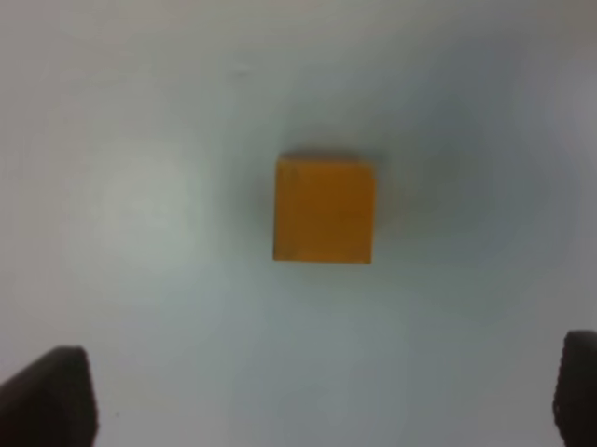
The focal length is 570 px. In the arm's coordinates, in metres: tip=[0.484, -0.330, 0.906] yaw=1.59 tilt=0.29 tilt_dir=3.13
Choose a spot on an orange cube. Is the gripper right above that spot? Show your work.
Orange cube: at (325, 210)
Going straight down, the gripper lands at: (295, 270)
Gap right in the image ≈ 0.011 m
Gap up in the image ≈ 0.025 m
Image right, in the arm's axes = (cos(yaw), sin(yaw)) = (cos(1.59), sin(1.59)) = (-0.019, 1.000)
Image up, in the arm's axes = (-sin(yaw), cos(yaw)) = (-1.000, -0.019)
Move = gap right × image right + gap up × image up = 0.011 × (-0.019, 1.000) + 0.025 × (-1.000, -0.019) = (-0.025, 0.011) m
Target = tip + move = (0.484, -0.330) + (-0.025, 0.011) = (0.459, -0.319) m
Distance to move = √((-0.025)² + 0.011²) = 0.027 m
Lined up (within 0.02 m)? 0.027 ≥ 0.02, so no
